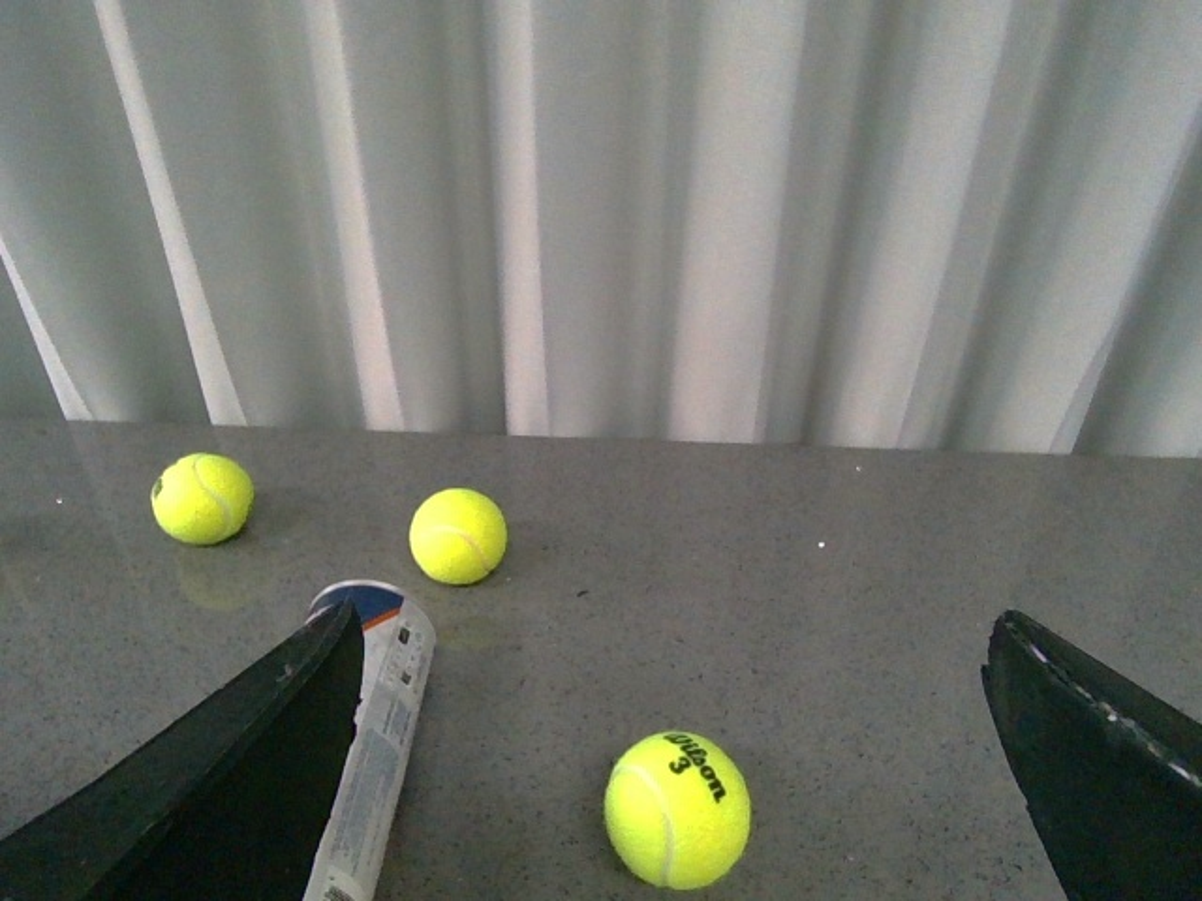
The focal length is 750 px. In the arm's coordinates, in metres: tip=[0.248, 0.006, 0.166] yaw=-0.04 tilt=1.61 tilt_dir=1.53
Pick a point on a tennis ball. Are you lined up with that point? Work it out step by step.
Tennis ball: pixel (677, 809)
Where the gripper would land if lowered vertically: below the picture
Gap right in the picture ~ 0.020 m
Gap up in the picture ~ 0.134 m
Picture right, in the arm's axes = (cos(yaw), sin(yaw)) = (cos(-0.04), sin(-0.04)) = (0.999, -0.040)
Picture up, in the arm's axes = (-sin(yaw), cos(yaw)) = (0.040, 0.999)
Move = gap right * picture right + gap up * picture up = 0.020 * (0.999, -0.040) + 0.134 * (0.040, 0.999) = (0.025, 0.133) m
Target = tip + move = (0.248, 0.006) + (0.025, 0.133) = (0.273, 0.139) m
Length of the move = sqrt(0.025**2 + 0.133**2) = 0.135 m
Lined up (within 0.02 m)? 0.135 >= 0.02, so no
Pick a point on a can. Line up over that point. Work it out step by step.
Can: pixel (372, 721)
Where the gripper would land if lowered vertically: below the picture
Gap right in the picture ~ -0.120 m
Gap up in the picture ~ 0.173 m
Picture right, in the arm's axes = (cos(yaw), sin(yaw)) = (cos(-0.04), sin(-0.04)) = (0.999, -0.040)
Picture up, in the arm's axes = (-sin(yaw), cos(yaw)) = (0.040, 0.999)
Move = gap right * picture right + gap up * picture up = -0.120 * (0.999, -0.040) + 0.173 * (0.040, 0.999) = (-0.113, 0.178) m
Target = tip + move = (0.248, 0.006) + (-0.113, 0.178) = (0.135, 0.184) m
Length of the move = sqrt((-0.113)**2 + 0.178**2) = 0.211 m
Already lined up (within 0.02 m)? 0.211 >= 0.02, so no
